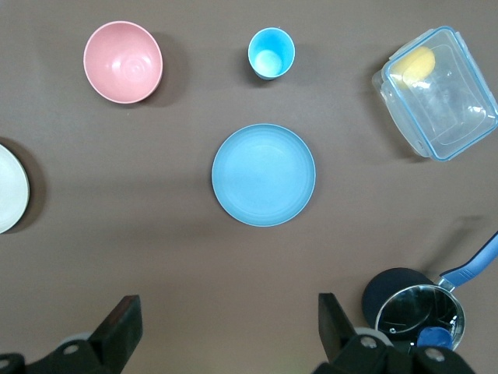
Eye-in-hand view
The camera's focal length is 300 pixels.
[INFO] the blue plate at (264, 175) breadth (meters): 0.201
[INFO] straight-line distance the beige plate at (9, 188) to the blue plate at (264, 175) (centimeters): 49.5
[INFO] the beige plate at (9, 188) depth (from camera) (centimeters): 57.9
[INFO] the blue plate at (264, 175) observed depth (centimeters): 59.1
